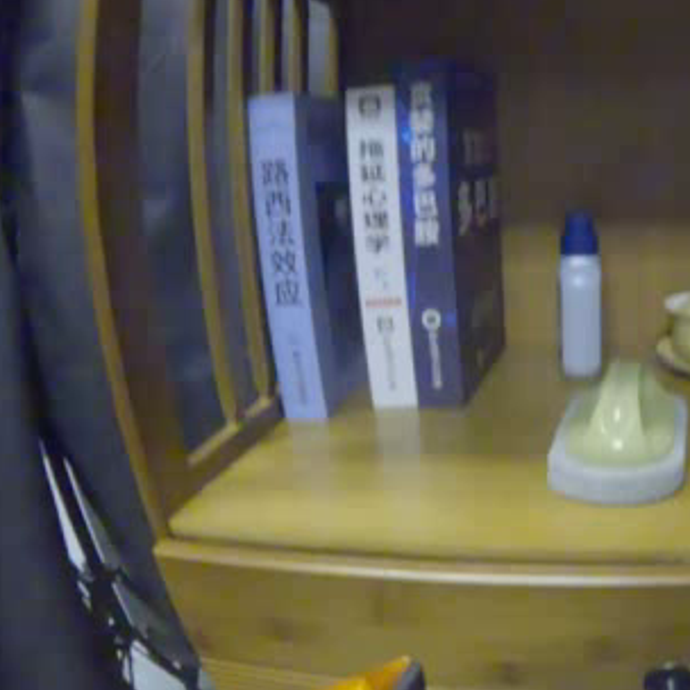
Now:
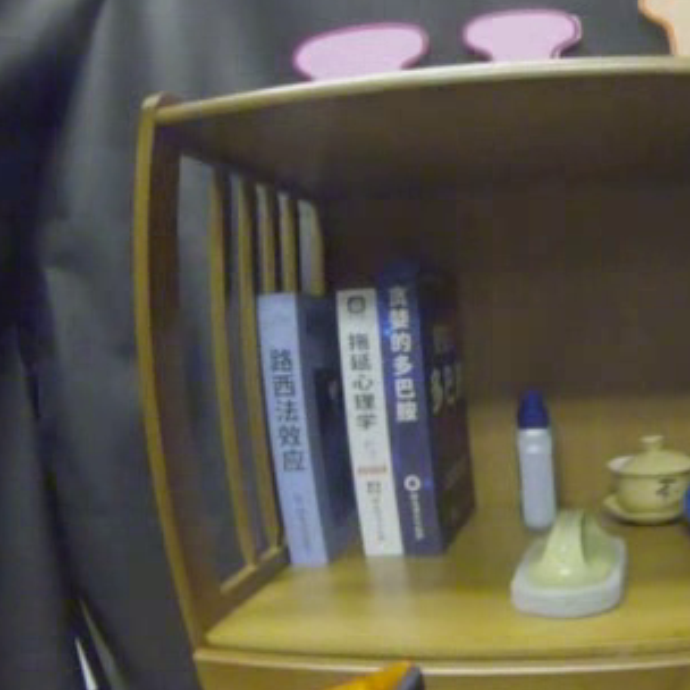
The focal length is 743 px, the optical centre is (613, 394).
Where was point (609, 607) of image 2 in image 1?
[668, 493]
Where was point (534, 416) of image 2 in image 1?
[580, 242]
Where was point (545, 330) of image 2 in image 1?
[599, 151]
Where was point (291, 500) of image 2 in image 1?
[285, 340]
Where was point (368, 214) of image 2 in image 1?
[392, 14]
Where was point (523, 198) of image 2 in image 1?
[579, 0]
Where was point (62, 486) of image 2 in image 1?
[41, 340]
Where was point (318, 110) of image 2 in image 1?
out of view
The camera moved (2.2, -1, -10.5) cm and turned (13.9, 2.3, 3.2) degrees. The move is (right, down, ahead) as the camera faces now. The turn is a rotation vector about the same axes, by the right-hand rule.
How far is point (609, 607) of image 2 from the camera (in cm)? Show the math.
In image 1: (668, 493)
Lens distortion: too large to triangulate
Estimated depth ~ 46.7 cm
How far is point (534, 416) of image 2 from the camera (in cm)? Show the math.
In image 1: (580, 242)
Lens distortion: too large to triangulate
Estimated depth ~ 65.1 cm
